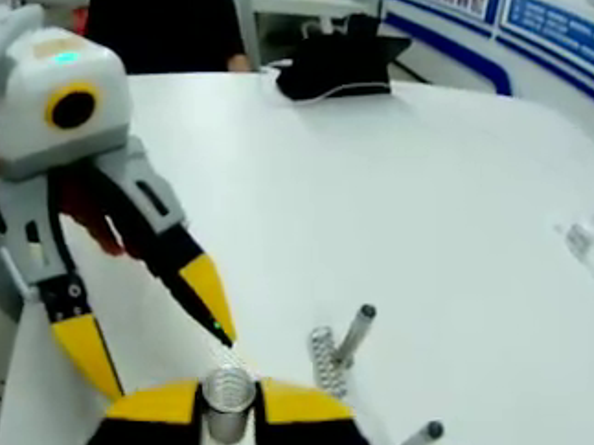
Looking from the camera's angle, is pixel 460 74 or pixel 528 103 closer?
pixel 528 103

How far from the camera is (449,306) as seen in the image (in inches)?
12.27

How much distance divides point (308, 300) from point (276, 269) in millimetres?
40

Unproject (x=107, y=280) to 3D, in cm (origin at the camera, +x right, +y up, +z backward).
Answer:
(-14.7, -4.8, -27.5)

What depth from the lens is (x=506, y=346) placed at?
0.930 ft

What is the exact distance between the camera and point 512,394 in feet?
0.811

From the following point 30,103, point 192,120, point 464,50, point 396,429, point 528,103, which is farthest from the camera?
point 464,50

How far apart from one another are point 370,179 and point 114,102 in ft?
1.094

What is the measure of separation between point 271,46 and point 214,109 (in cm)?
247.3

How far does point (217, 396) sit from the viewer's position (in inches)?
4.52

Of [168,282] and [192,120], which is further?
[192,120]

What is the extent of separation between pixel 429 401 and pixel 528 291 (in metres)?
0.180

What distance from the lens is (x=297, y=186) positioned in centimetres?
41.6

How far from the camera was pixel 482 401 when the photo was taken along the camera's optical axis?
24.2 cm

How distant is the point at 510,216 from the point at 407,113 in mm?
282

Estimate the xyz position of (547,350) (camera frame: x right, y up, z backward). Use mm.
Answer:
(230, -115, -282)

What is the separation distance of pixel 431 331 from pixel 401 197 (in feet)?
0.594

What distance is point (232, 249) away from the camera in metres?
0.326

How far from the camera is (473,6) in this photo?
252.3cm

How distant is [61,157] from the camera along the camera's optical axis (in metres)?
0.168

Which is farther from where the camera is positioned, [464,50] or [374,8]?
[464,50]

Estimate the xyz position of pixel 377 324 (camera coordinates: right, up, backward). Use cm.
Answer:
(6.4, -7.8, -28.9)

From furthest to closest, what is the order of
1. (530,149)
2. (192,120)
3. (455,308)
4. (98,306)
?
1. (530,149)
2. (192,120)
3. (455,308)
4. (98,306)
